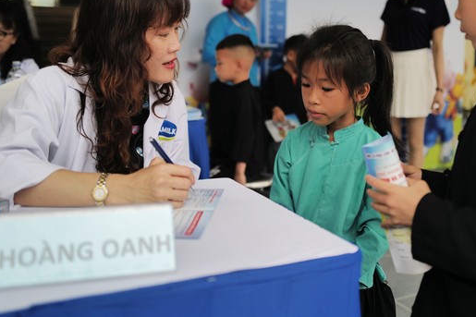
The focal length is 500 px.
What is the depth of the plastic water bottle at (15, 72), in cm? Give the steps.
Opposite edges: (18, 60), (11, 81)
Actual span ≈ 12.2 cm
Span in pixels = √((18 - 11)² + (81 - 60)²) = 22 px
Depth = focal length × actual span / span in pixels = 500 × 12.2 / 22 = 277.3 cm
